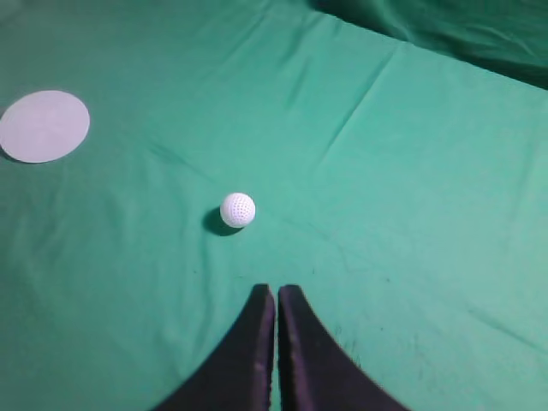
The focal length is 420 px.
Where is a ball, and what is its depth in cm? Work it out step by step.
Location: (238, 205)
Edge pixels: (237, 193), (237, 228)
Size in pixels = 228 - 193 = 35 px
True size ≈ 4.0 cm
Distance from the camera = focal length * true size / size in pixels = 420 * 4.0 / 35 = 48.0 cm
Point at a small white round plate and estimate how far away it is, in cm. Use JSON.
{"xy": [46, 123], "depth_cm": 58.2}
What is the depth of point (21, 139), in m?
0.568
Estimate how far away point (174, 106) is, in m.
0.600
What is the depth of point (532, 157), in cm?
52.8
